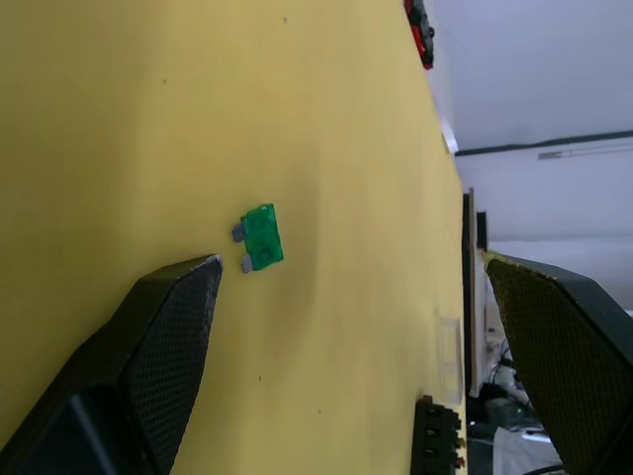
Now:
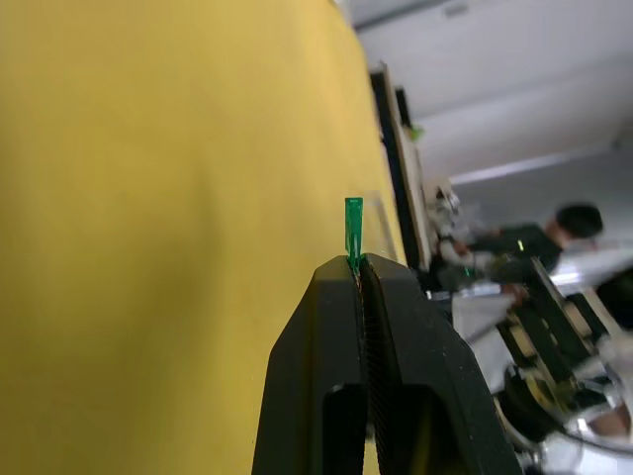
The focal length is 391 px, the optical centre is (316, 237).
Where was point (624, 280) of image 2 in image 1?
out of view
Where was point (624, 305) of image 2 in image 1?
out of view
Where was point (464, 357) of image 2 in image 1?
on the gripper
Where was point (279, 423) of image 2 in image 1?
on the gripper
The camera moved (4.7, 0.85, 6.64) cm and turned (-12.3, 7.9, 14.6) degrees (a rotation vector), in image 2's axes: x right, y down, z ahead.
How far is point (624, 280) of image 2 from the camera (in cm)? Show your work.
Match in image 1: out of view, so can't triangulate
Estimated depth ~ 24.0 cm
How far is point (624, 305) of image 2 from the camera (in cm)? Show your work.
Match in image 1: out of view, so can't triangulate
Estimated depth ~ 23.8 cm
